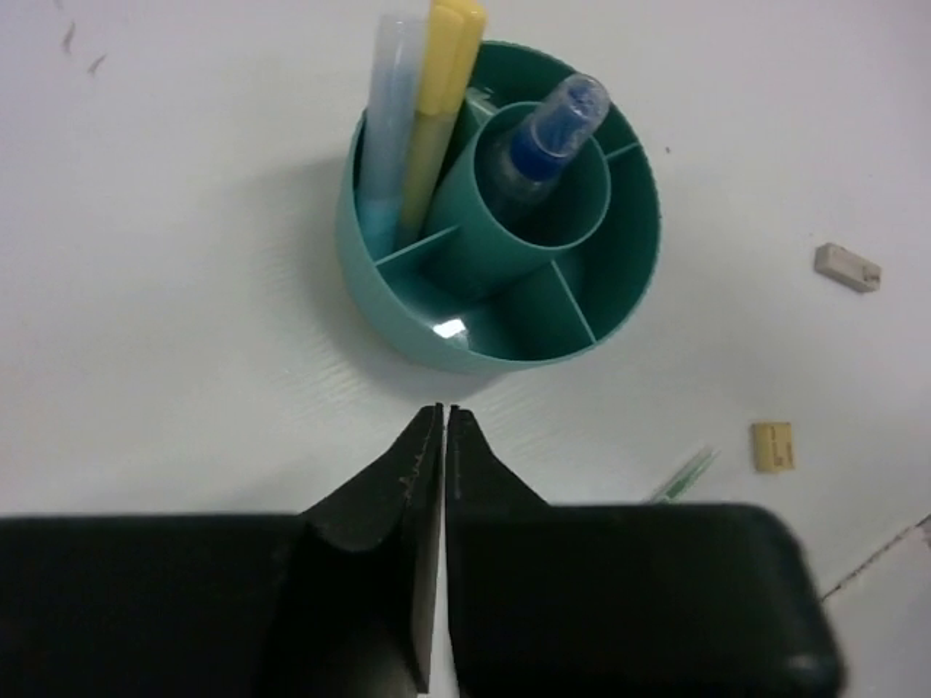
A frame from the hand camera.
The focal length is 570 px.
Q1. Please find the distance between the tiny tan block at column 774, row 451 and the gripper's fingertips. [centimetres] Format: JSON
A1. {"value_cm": 31.9}

